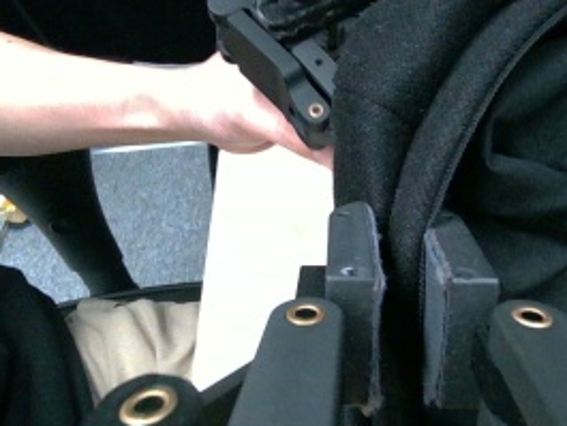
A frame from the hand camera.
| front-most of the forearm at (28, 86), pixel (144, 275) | forearm at (28, 86) |
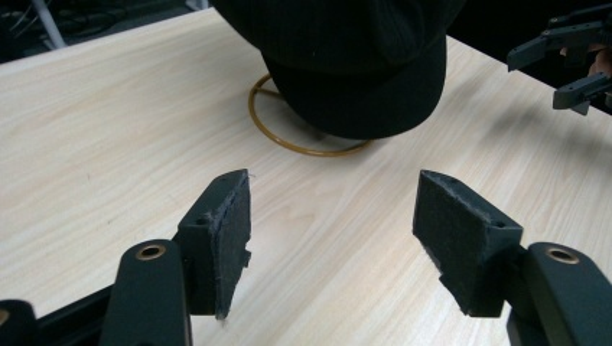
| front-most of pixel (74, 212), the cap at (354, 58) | cap at (354, 58) |
